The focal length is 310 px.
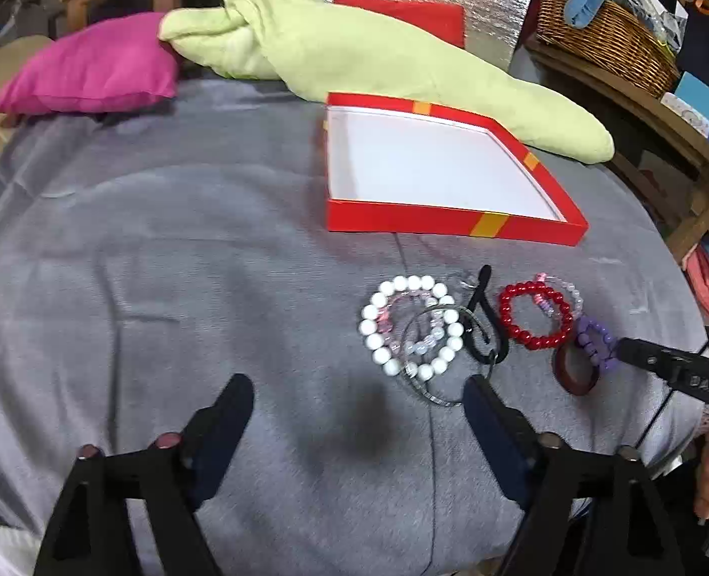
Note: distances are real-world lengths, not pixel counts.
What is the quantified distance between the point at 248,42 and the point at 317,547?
562 millimetres

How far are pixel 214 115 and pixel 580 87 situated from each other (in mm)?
1239

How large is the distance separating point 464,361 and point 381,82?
1.366 feet

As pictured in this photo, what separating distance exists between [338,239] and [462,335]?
0.111 m

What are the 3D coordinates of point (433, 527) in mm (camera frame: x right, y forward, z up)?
(43, 125, -129)

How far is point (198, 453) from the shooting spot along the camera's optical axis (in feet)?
0.201

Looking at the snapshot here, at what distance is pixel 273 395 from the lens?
15.2cm

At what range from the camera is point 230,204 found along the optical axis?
0.239 m

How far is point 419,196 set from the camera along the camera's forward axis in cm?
26.9

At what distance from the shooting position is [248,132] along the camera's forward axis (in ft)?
1.092

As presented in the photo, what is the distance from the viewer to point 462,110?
1.288ft

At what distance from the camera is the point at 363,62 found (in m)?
0.368

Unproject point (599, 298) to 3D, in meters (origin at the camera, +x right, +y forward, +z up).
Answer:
(0.234, 0.225, -0.008)

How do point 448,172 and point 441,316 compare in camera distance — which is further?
point 448,172

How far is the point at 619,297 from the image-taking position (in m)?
0.233

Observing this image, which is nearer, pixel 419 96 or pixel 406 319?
pixel 406 319

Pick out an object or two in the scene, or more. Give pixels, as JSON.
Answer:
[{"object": "thin silver ring", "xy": [426, 393]}, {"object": "red pillow", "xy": [406, 12]}, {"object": "white bead bracelet", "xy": [381, 323]}, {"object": "brown basket", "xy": [607, 27]}, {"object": "black hair tie", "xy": [482, 333]}, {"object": "red bead bracelet", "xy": [537, 316]}]

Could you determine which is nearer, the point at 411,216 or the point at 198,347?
the point at 198,347
